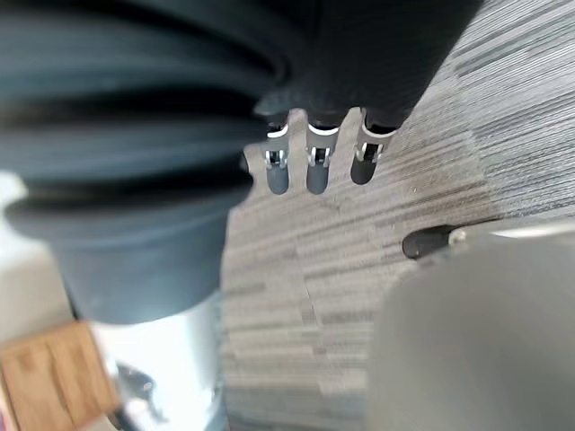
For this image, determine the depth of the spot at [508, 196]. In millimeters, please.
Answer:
~446 mm.
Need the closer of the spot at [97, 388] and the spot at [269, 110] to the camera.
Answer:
The spot at [269, 110].
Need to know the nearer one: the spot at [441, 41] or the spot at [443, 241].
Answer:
The spot at [441, 41].
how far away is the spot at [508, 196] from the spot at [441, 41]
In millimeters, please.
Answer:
~510 mm.
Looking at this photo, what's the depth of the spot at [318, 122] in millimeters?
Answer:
~130 mm.
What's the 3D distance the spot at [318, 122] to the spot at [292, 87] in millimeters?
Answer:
~65 mm.
